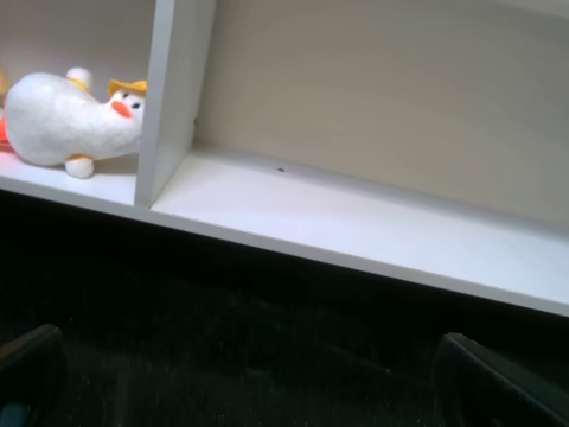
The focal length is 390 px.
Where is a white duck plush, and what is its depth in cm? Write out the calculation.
Location: (64, 129)
Edge pixels: (32, 163), (50, 75)
Apparent size = sqrt((50 - 32)**2 + (163 - 75)**2) = 90 px
Physical size ~ 7.4 cm
Distance from the camera = focal length * physical size / apparent size = 390 * 7.4 / 90 = 32.1 cm
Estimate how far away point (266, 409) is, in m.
0.277
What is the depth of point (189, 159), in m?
0.423
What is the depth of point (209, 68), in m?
0.437
